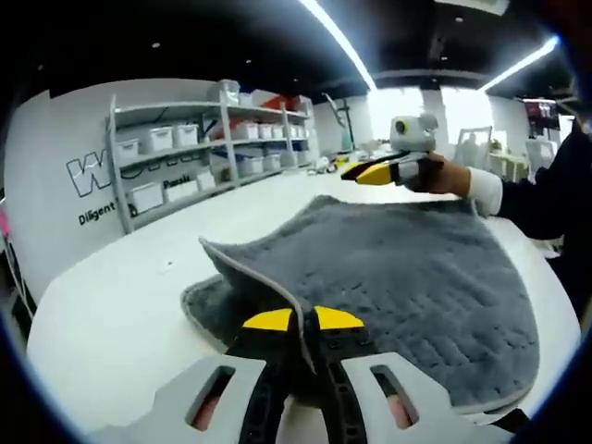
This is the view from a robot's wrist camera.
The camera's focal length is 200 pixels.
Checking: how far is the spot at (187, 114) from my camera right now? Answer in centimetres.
204.0 centimetres.
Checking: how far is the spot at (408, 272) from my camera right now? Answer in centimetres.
15.8 centimetres.
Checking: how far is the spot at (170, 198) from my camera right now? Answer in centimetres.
191.7 centimetres.
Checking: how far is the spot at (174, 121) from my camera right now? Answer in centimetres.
208.4 centimetres.
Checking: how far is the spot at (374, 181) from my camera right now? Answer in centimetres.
23.5 centimetres.
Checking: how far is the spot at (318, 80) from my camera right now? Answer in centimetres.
404.9 centimetres.
